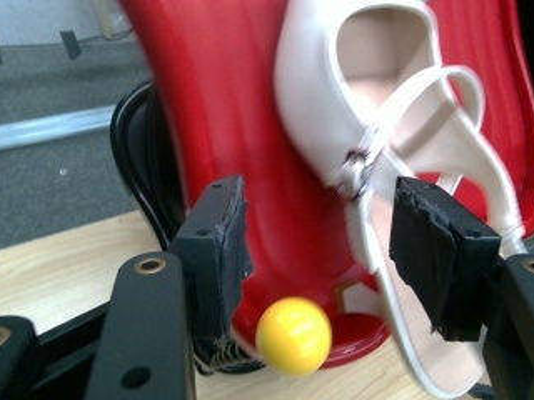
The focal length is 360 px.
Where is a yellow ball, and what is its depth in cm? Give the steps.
Location: (294, 334)
Edge pixels: (293, 297), (293, 374)
Apparent span = 374 - 297 = 77 px
Real span ~ 3.0 cm
Distance from the camera = focal length * real span / apparent span = 360 * 3.0 / 77 = 14.0 cm
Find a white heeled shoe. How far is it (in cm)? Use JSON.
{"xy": [366, 79], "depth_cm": 18.9}
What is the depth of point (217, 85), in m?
0.160
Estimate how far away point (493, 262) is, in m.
0.074
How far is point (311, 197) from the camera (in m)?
0.190
